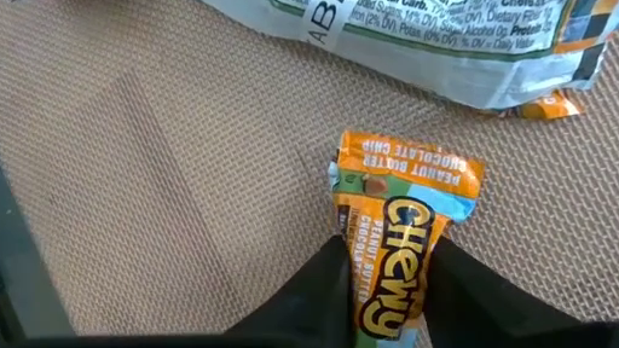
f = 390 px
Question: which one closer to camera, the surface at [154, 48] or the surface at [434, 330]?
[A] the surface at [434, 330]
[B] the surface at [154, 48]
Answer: [A]

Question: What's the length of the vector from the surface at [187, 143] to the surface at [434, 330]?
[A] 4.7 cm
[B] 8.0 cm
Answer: [B]

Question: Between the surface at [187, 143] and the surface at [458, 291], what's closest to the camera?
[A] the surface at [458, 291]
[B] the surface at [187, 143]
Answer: [A]

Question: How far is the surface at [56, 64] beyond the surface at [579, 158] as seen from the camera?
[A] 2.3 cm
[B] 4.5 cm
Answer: [B]

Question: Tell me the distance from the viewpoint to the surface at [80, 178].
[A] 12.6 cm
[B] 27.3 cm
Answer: [A]

